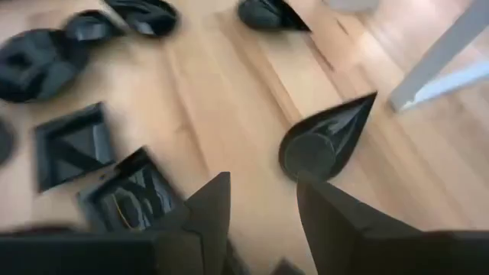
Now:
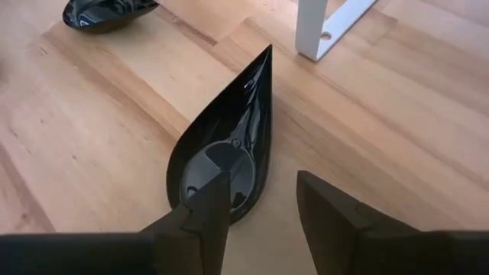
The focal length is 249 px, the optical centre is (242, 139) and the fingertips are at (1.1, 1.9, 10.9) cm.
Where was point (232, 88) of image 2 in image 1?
[337, 109]
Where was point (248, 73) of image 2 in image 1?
[351, 104]
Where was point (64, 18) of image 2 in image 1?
[237, 10]
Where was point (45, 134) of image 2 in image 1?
[203, 81]
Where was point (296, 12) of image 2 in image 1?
[401, 78]
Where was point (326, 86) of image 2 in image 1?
[396, 130]
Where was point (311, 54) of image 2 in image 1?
[396, 106]
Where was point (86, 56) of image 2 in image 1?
[241, 40]
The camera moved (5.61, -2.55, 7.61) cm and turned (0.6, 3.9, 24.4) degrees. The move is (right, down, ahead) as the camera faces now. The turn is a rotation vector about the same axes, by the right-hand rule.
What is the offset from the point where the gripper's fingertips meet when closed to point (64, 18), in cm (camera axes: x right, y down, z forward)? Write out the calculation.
In image 1: (237, 10)
Lens distortion: small
Corrected for the turn = (237, 10) rotated by (-0.6, -3.9, -24.4) degrees = (168, 29)
Disparity in x = 168 - 64 = 104 px
Pixels from centre = 168 - 242 = -74 px
Depth = (focal length · move right - pixels from centre · move ahead) / disparity = (249 · 5.61 - (-74) · 7.61) / 104 = (1396.89 - (-563.14)) / 104 = 1960.03 / 104 = 18.8 cm
Right of the camera ≈ -13.6 cm
Down from the camera ≈ -9.2 cm
From the fingertips = (right, down, depth) - fingertips = (-13.6, -9.2, 18.8) - (1.1, 1.9, 10.9) = (-14.7, -11.1, 7.9) cm
If I closed now, would that point be between the fingertips? no
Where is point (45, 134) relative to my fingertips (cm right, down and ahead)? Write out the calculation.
In image 1: (203, 81)
Lens distortion: small
Corrected for the turn = (203, 81) rotated by (-0.6, -3.9, -24.4) degrees = (166, 108)
Disparity in x = 166 - 45 = 121 px
Pixels from centre = 166 - 242 = -76 px
Depth = (focal length · move right - pixels from centre · move ahead) / disparity = (249 · 5.61 - (-76) · 7.61) / 121 = (1396.89 - (-578.36)) / 121 = 1975.25 / 121 = 16.3 cm
Right of the camera ≈ -13.1 cm
Down from the camera ≈ -0.3 cm
From the fingertips = (right, down, depth) - fingertips = (-13.1, -0.3, 16.3) - (1.1, 1.9, 10.9) = (-14.2, -2.2, 5.4) cm
If I closed now, would that point be between the fingertips? no
